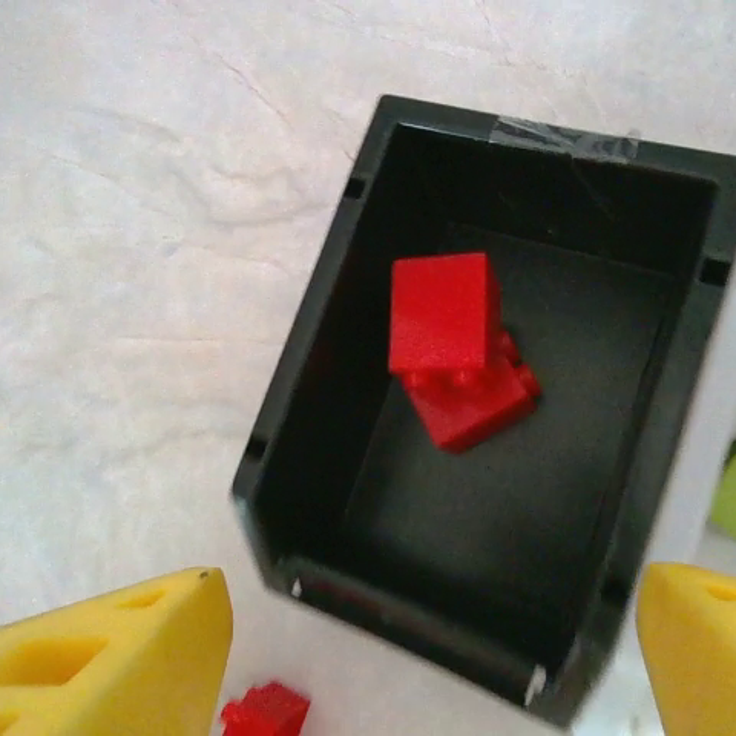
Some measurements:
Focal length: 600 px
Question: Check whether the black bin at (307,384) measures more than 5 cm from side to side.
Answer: Yep

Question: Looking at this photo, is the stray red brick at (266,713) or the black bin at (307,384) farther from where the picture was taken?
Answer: I'd go with the stray red brick.

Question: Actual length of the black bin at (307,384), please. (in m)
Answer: It comes to about 0.180 m.

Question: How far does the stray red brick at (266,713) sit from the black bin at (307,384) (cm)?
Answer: I'd say 13.4 cm.

